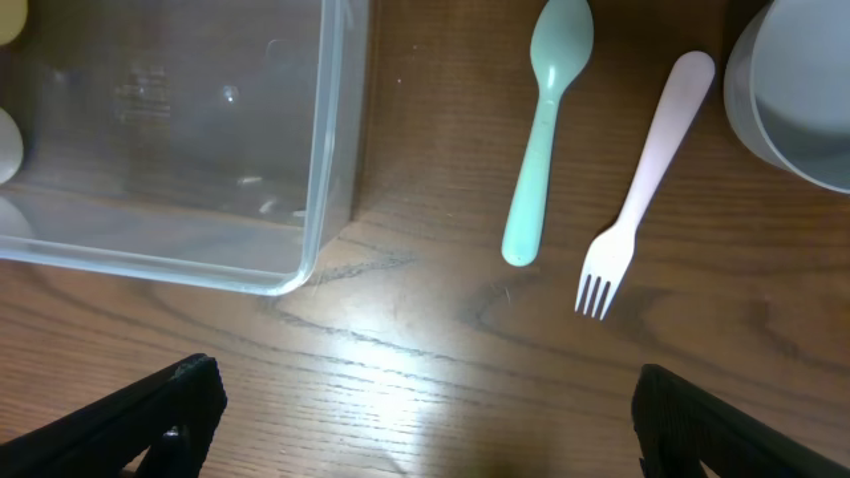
[request] Where does the pale pink fork at (x=638, y=199) sit laterally compared with the fingertips? [inches] Just the number. Positive means left.
[reply] -4.9
[request] Which one, up or down in the camera frame, makes the tool point straight at the mint green spoon at (x=545, y=133)?
[reply] up
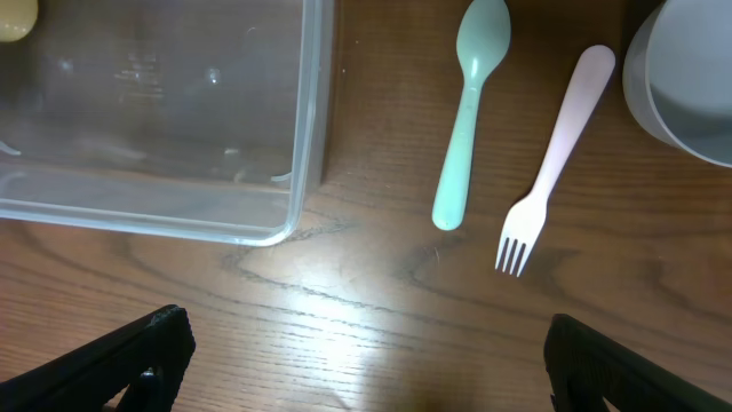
[request] Where does the pink fork at (x=558, y=160) sit laterally compared with the fingertips? [inches] Just the number. Use signs: + is left.
[reply] -5.1
[request] Which one, up or down in the camera frame, makes the tool point straight at the teal spoon at (x=469, y=115)?
[reply] up
